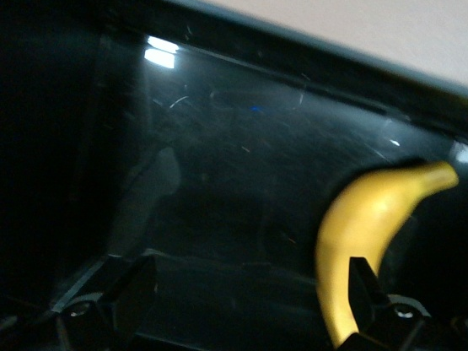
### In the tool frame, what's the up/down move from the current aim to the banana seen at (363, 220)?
Up: 0.017m

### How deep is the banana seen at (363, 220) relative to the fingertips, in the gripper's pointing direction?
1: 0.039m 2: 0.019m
1

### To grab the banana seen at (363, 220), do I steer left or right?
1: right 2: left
1

